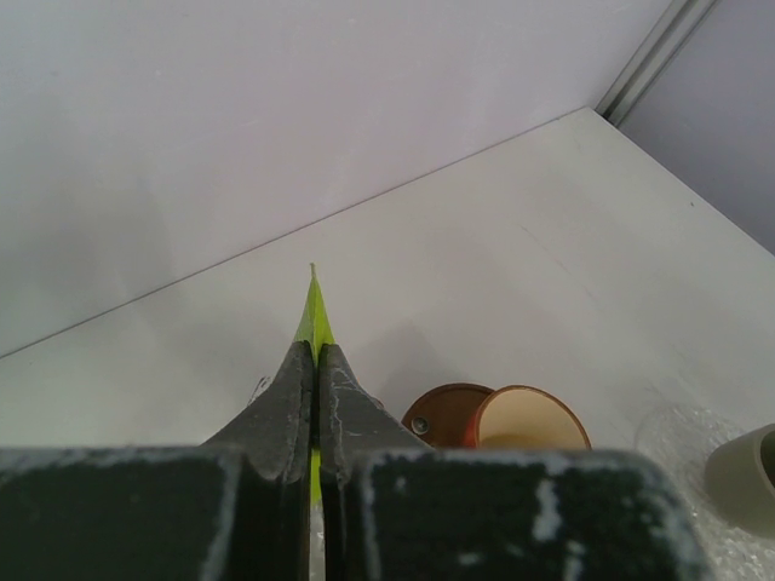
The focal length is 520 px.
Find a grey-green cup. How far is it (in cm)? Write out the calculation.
Position in the image: (750, 471)
Opposite edges: (769, 425), (769, 536)
Size in the image = 536 - 425 = 111 px
Physical size ≈ 6.7 cm
Depth = focal length × physical size / size in the image = 520 × 6.7 / 111 = 31.4 cm
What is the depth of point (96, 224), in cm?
28.5
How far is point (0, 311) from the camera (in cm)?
29.2
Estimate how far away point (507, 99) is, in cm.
46.3
